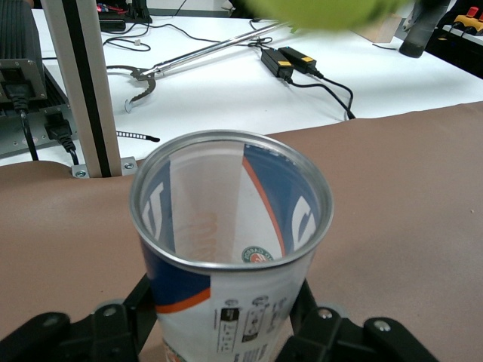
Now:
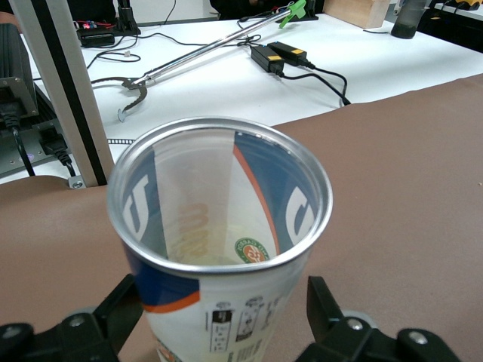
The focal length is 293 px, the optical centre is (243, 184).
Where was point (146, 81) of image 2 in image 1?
[155, 73]
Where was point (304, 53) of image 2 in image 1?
[314, 61]
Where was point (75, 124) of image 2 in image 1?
[87, 115]
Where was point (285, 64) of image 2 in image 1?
[294, 71]
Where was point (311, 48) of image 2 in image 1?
[320, 57]
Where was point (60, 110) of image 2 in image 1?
[74, 100]
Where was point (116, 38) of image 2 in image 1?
[127, 25]
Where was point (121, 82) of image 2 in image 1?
[130, 72]
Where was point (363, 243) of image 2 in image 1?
[357, 260]
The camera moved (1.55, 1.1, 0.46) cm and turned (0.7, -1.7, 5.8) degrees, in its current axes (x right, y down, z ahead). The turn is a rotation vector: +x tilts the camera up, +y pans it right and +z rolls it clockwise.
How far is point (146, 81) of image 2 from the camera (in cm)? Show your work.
In image 1: (155, 73)
Lens distortion: small
With the camera's turn undone = (155, 73) rotated by (-0.7, 1.7, -5.8) degrees = (154, 87)
Shift in x = 154 - 146 = 8 px, too small to triangulate
Depth by eye: about 59.9 cm
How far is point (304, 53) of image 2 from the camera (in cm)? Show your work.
In image 1: (314, 61)
Lens distortion: small
With the camera's turn undone = (314, 61) rotated by (-0.7, 1.7, -5.8) degrees = (310, 57)
Shift in x = 310 - 304 = 6 px, too small to triangulate
Depth by eye: about 73.4 cm
